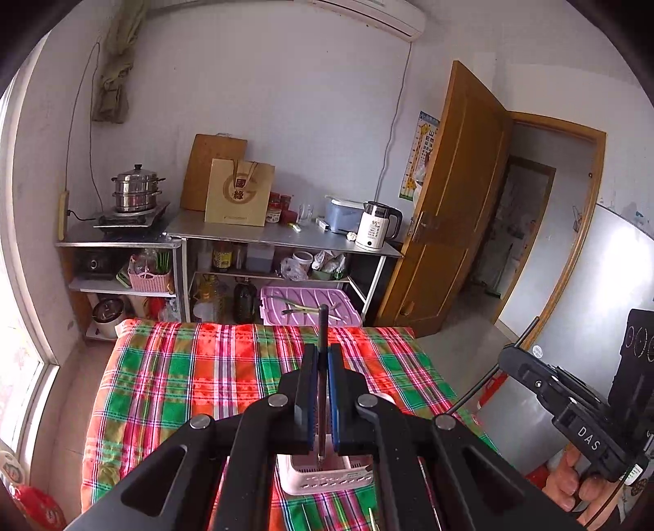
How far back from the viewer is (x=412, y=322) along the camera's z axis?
69.57 inches

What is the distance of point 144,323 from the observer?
0.484 metres

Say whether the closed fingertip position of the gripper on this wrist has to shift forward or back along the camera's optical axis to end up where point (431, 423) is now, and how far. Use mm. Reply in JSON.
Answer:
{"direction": "back", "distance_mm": 62}

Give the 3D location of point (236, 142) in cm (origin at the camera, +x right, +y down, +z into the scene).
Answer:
(-48.2, -78.9, 116.2)

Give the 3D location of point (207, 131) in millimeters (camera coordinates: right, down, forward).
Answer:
(-653, -862, 1098)

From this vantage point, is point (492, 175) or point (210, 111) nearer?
point (210, 111)

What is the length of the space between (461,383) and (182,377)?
5.988 ft

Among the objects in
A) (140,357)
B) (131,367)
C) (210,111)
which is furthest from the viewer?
(210,111)

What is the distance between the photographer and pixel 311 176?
4.674 ft

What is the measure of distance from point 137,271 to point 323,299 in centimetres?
104.8

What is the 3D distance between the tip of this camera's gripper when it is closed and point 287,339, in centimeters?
46.4

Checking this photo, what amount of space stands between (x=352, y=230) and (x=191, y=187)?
0.961 meters

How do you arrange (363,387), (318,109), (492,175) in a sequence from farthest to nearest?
(492,175) → (318,109) → (363,387)

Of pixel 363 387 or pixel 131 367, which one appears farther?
pixel 131 367

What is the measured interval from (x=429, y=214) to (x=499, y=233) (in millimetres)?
2622

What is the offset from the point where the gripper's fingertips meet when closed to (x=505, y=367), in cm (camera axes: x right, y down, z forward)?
(13.0, 2.3, 0.8)

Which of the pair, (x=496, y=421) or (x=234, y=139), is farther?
(x=234, y=139)

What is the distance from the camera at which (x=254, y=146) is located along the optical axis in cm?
123.4

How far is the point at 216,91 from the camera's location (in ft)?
3.234

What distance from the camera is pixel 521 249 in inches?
117.75

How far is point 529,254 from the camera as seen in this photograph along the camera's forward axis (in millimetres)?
2081

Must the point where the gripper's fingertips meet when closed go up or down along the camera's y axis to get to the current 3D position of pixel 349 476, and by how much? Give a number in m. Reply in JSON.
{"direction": "down", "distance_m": 0.216}

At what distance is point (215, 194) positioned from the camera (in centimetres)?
105.6

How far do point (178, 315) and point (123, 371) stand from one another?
0.842 meters

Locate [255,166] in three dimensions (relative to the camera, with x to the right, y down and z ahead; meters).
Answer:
(-0.321, -0.561, 1.059)

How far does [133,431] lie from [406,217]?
182.3cm

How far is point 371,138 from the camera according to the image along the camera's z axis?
1391mm
